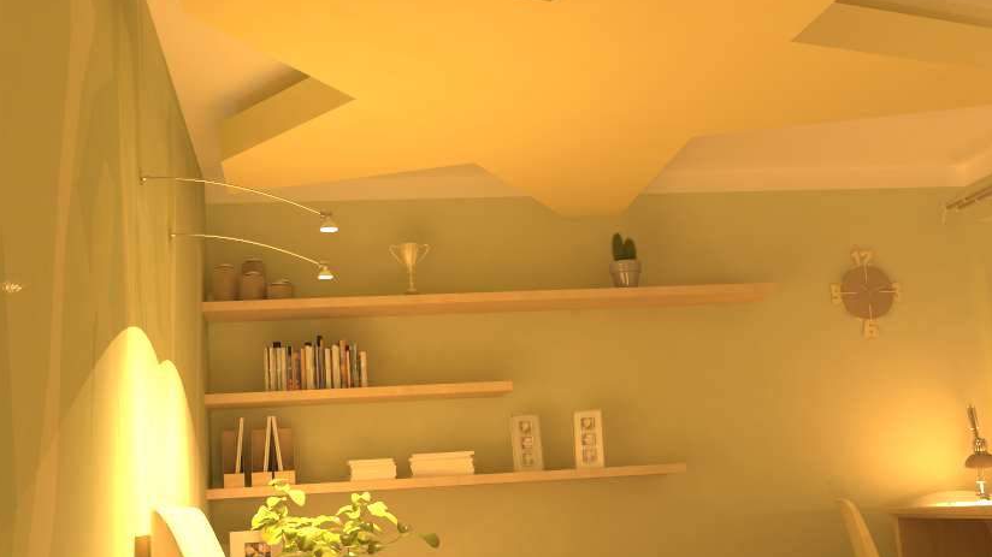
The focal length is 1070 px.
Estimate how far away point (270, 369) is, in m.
4.698
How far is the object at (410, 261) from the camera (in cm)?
488.0
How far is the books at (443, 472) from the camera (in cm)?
474.1
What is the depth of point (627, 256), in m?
4.892
